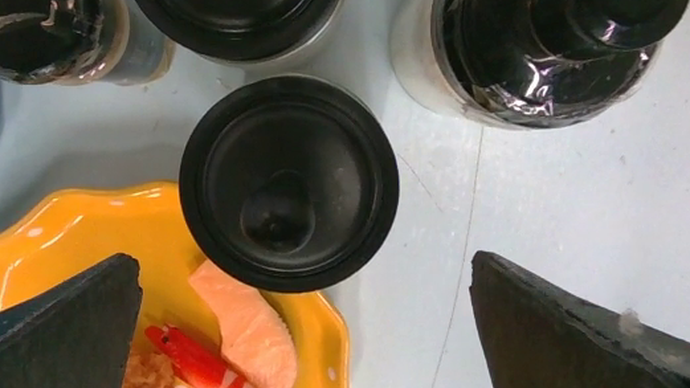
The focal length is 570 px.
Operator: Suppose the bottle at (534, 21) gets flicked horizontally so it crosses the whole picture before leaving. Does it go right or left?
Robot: left
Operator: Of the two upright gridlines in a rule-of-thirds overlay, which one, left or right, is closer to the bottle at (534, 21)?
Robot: right
